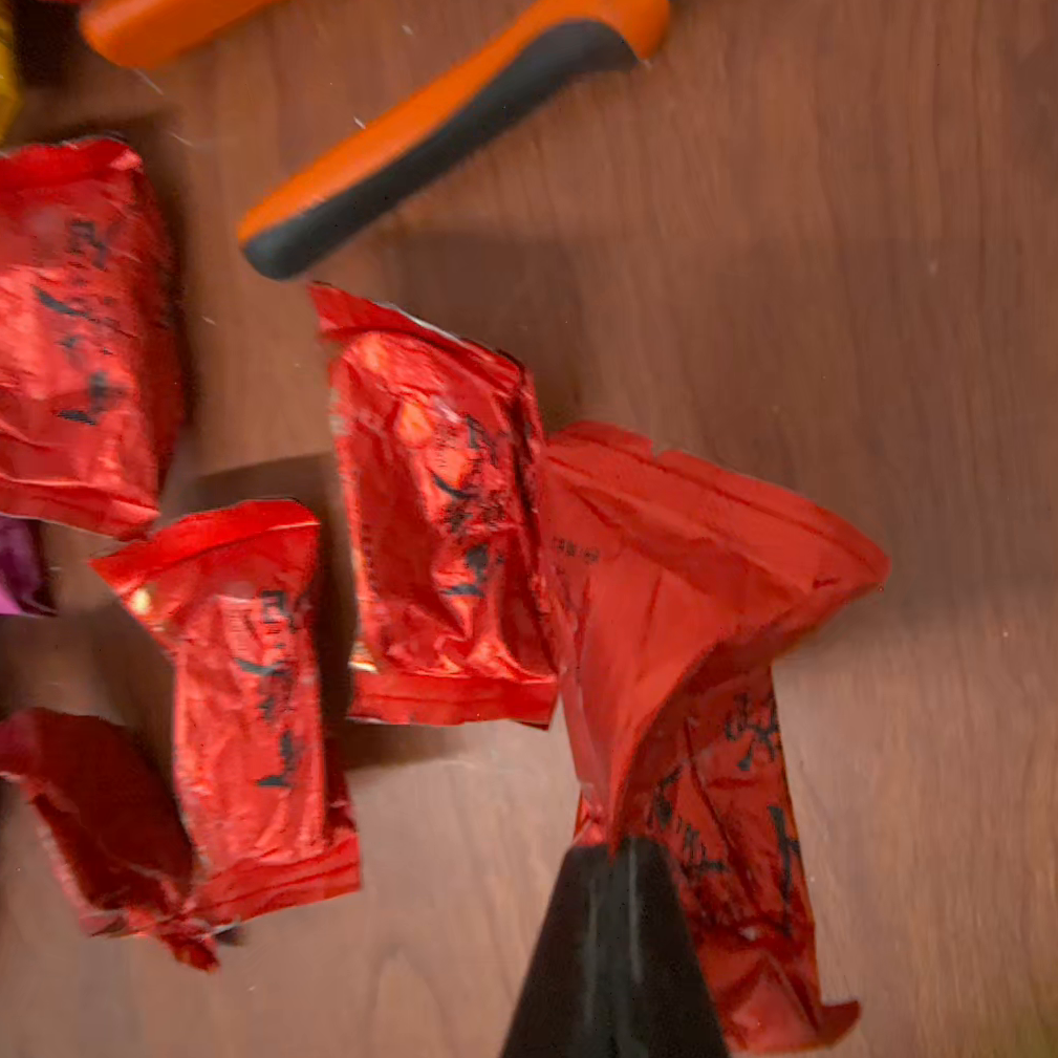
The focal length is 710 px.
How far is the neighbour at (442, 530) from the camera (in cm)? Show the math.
True size ≈ 8.6 cm
Edges: (423, 324), (461, 723)
Size in pixels = √((461 - 423)² + (723 - 324)²) = 401 px
Depth = focal length · true size / size in pixels = 710 · 8.6 / 401 = 15.2 cm
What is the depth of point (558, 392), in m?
0.171
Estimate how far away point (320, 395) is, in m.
0.183
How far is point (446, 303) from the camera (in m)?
0.173
